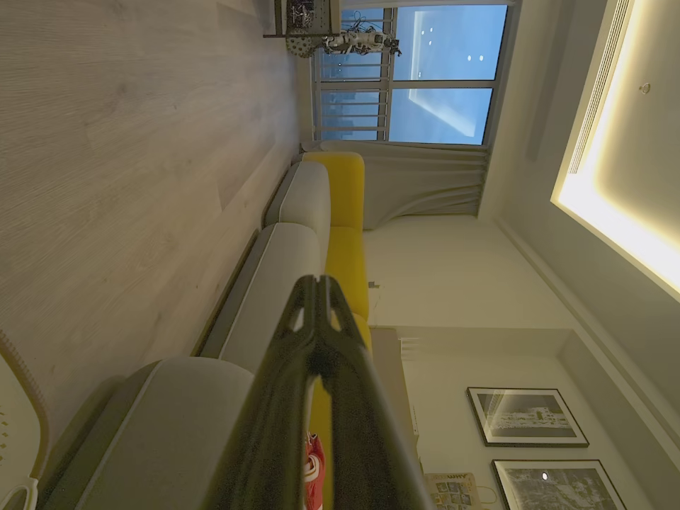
The distance of the surface at column 671, row 365 from the surface at column 492, row 260 is about 1.6 m.
In this photo, of the surface at column 36, row 448 and the surface at column 486, row 358, the one closer to the camera is the surface at column 36, row 448.
For the surface at column 654, row 436 versus the surface at column 492, row 260, closer to the camera is the surface at column 654, row 436.
From the lens, the surface at column 671, row 365 is about 2.0 m away.
Given the surface at column 540, row 168 and the surface at column 212, row 125, the farther one from the lens is the surface at column 540, row 168.
A straight line from the surface at column 540, row 168 to the surface at column 212, row 125 would be 3.4 m long.
